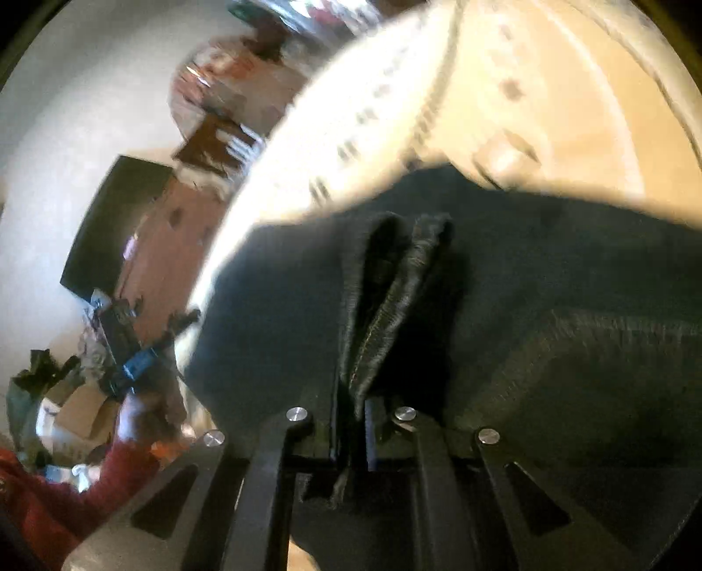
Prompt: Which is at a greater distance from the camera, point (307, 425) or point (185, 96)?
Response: point (185, 96)

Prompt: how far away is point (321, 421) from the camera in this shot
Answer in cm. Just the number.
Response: 8.0

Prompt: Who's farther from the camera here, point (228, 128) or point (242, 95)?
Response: point (228, 128)

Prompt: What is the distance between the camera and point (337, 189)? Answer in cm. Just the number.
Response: 28.8

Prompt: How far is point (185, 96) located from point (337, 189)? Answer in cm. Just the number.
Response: 185.0

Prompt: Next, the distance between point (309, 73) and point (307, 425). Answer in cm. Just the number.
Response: 202.9

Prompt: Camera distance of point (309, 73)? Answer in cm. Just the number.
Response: 138.4

